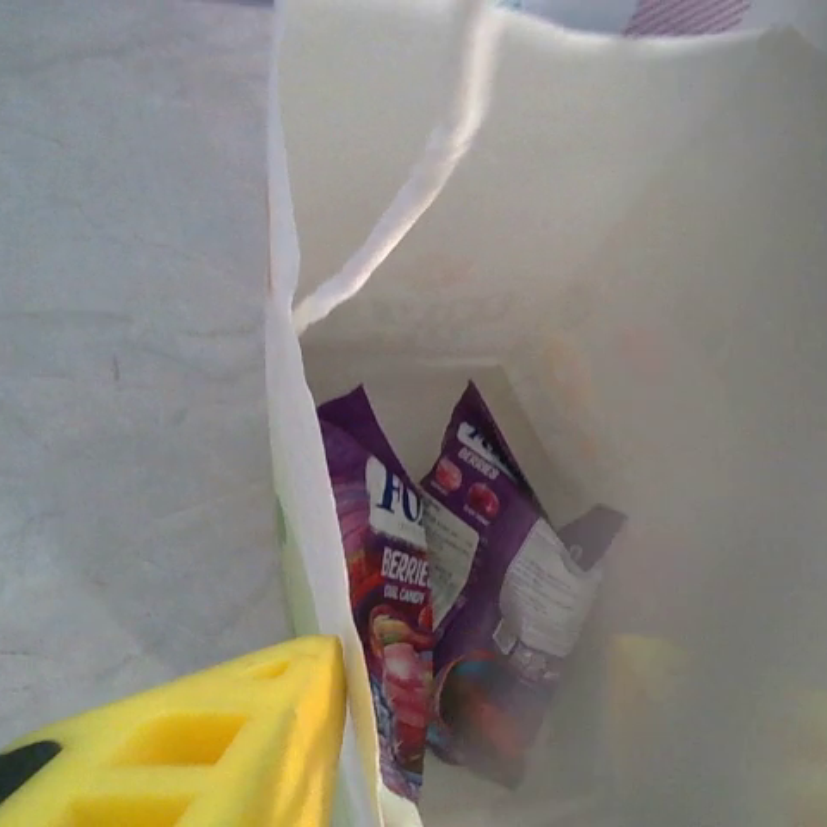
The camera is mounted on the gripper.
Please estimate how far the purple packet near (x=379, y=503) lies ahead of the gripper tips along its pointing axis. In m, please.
0.152 meters
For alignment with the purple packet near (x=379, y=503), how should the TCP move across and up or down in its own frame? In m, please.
left 0.035 meters / down 0.073 meters
